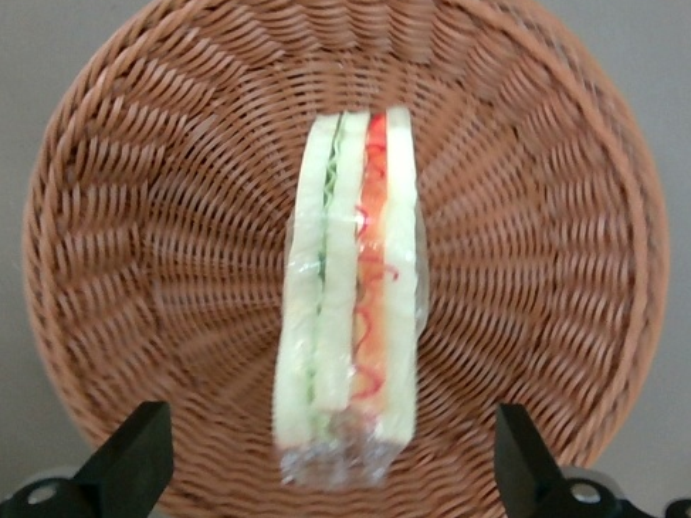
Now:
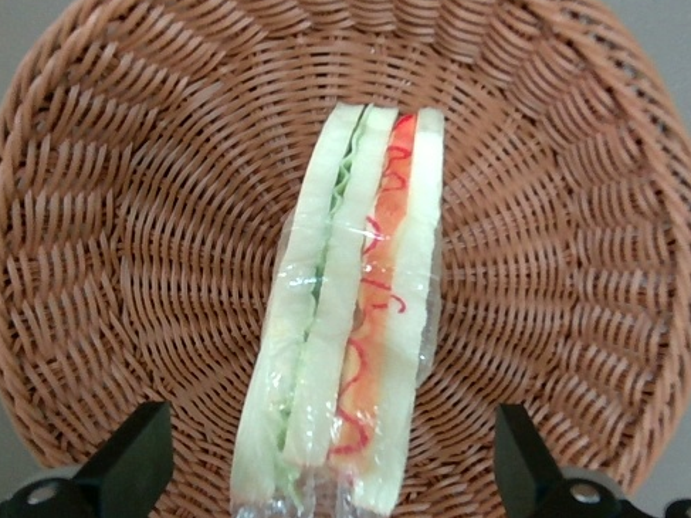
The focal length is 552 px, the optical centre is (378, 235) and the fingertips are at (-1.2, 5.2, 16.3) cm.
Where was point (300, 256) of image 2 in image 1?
[304, 246]
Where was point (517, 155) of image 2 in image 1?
[480, 135]
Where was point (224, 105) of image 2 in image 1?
[221, 134]
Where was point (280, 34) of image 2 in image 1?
[259, 65]
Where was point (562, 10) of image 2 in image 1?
[492, 6]
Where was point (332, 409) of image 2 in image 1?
[348, 364]
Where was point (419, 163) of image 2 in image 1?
[393, 155]
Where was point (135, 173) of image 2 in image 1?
[154, 205]
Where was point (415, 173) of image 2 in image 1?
[390, 164]
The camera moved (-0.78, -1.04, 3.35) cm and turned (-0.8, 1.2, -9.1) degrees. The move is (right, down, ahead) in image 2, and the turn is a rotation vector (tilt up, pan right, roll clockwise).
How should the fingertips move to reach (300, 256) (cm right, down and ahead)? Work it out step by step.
Same point in image 1: (304, 246)
Lens distortion: small
With the camera's turn undone = (304, 246) rotated by (0.8, -1.2, 9.1) degrees = (292, 226)
Shift in y = 226 - 256 = -30 px
Pixels from centre = 226 - 235 = -9 px
Depth = (focal length * move down - pixels from centre * move ahead) / shift = (552 * (-1.04) - (-9) * 3.35) / (-30) = (-574.08 - (-30.15)) / (-30) = -543.93 / (-30) = 18.1 cm
Right of the camera = (x - centre x) * depth / focal length = (300 - 378) * 18.1 / 552 = -2.6 cm
Down from the camera = (y - centre y) * depth / focal length = (256 - 235) * 18.1 / 552 = 0.7 cm
From the fingertips = (right, down, depth) - fingertips = (-2.6, 0.7, 18.1) - (-1.2, 5.2, 16.3) = (-1.4, -4.5, 1.8) cm
Would closing now pinch that exact spot? no
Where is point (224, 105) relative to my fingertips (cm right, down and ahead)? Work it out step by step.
Same point in image 1: (221, 134)
Lens distortion: small
With the camera's turn undone = (221, 134) rotated by (0.8, -1.2, 9.1) degrees = (227, 101)
Shift in y = 101 - 105 = -4 px, too small to triangulate
Depth ≈ 24.5 cm
Right of the camera = (x - centre x) * depth / focal length = (224 - 378) * 24.5 / 552 = -6.8 cm
Down from the camera = (y - centre y) * depth / focal length = (105 - 235) * 24.5 / 552 = -5.8 cm
From the fingertips = (right, down, depth) - fingertips = (-6.8, -5.8, 24.5) - (-1.2, 5.2, 16.3) = (-5.6, -11.0, 8.2) cm
Would closing now pinch that exact spot? no
